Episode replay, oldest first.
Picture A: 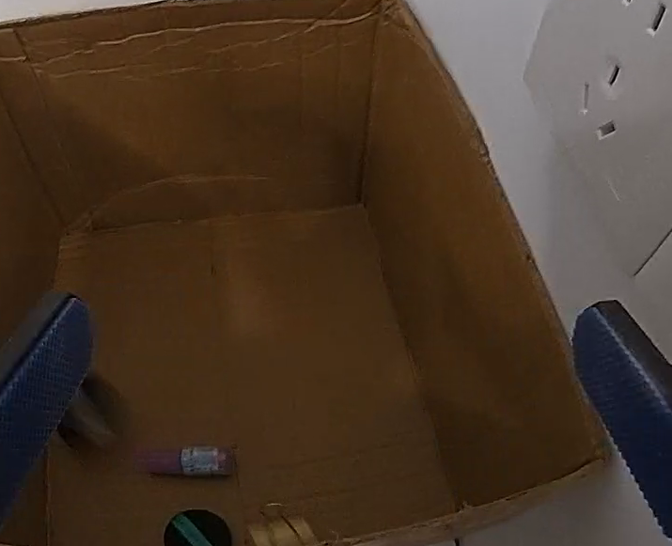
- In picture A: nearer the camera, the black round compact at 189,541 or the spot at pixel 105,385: the black round compact at 189,541
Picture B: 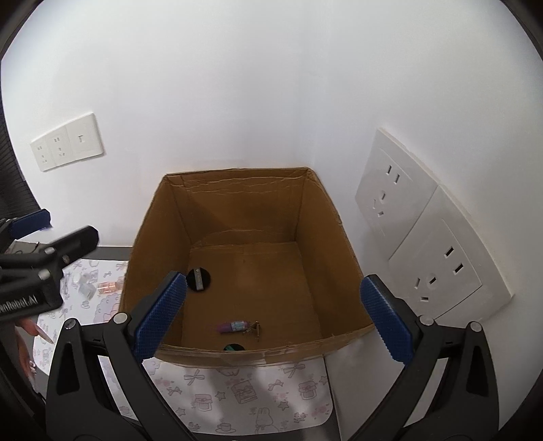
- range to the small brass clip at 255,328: 34.6 centimetres
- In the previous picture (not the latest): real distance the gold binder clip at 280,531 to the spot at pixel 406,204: 22.6 centimetres
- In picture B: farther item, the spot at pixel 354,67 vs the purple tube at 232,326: the purple tube at 232,326
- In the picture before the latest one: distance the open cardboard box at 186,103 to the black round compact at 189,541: 28.6 centimetres
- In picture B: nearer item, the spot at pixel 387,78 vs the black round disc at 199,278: the spot at pixel 387,78
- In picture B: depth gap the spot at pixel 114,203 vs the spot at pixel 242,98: 9.6 centimetres
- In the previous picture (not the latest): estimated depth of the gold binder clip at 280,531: 34.3 centimetres
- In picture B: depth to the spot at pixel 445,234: 9.6 centimetres
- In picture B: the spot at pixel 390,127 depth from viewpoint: 14.8 centimetres
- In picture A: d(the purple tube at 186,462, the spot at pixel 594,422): 25.4 centimetres
